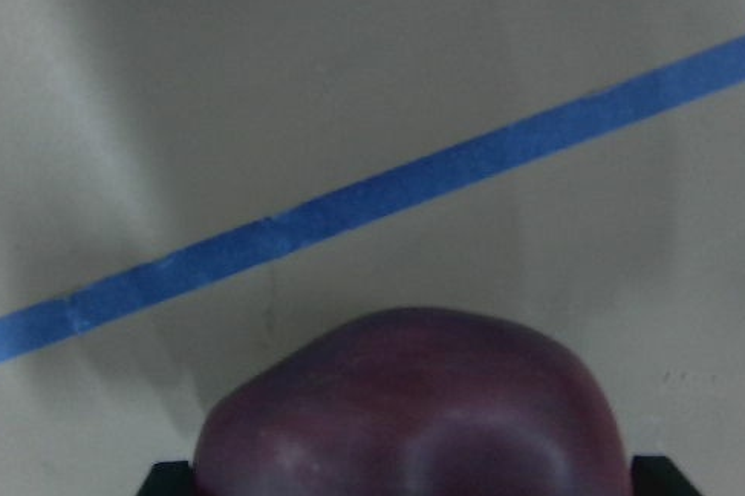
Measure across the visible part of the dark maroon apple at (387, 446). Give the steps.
Physical size ~ 8.7 cm
Edge pixels: (198, 446), (620, 446)
Apparent size = 620 - 198 = 422 px
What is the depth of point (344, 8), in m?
0.142
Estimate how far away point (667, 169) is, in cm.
16.2
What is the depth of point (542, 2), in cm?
14.7
